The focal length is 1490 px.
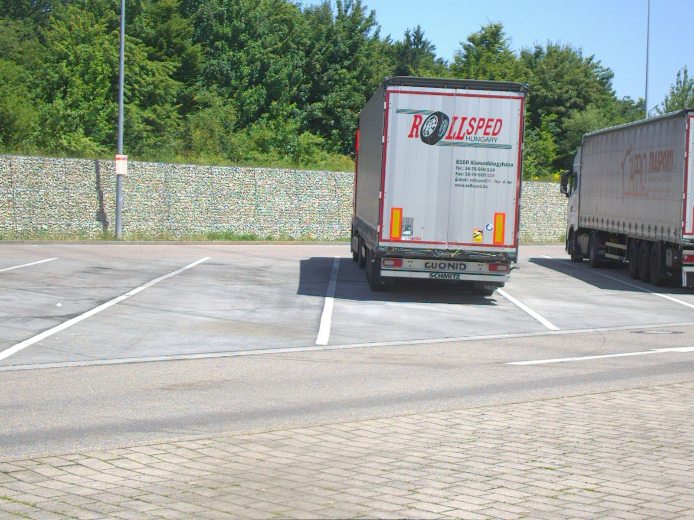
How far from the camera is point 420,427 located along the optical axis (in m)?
10.1

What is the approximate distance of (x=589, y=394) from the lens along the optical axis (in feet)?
39.8

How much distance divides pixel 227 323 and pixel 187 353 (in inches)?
160

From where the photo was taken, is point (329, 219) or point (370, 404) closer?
point (370, 404)

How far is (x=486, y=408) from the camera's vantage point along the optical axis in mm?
10951

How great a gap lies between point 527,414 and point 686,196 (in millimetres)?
22868

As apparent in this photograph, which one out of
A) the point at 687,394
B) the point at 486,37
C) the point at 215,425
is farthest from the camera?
the point at 486,37

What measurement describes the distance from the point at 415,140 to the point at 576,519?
1951 cm

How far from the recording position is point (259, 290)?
91.7 ft

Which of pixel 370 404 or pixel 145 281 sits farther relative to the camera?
pixel 145 281

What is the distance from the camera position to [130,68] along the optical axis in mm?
52127

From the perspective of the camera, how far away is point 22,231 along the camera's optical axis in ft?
150

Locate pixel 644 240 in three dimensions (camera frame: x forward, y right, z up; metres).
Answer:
(38.17, 7.66, 0.50)

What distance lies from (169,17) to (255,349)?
39.5 metres

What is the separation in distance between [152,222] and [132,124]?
4.44 meters

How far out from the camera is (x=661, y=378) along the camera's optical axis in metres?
14.8

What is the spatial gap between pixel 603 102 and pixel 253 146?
22.6m

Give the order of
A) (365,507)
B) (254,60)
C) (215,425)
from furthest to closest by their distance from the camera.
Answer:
(254,60)
(215,425)
(365,507)

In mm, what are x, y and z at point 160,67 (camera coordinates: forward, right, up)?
(53663, -6730, 6894)

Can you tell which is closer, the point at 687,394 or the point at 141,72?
the point at 687,394

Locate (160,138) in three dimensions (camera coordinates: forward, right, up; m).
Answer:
(52.26, -6.55, 4.25)

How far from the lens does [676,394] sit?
12.3 metres

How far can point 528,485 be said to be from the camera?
8087 mm
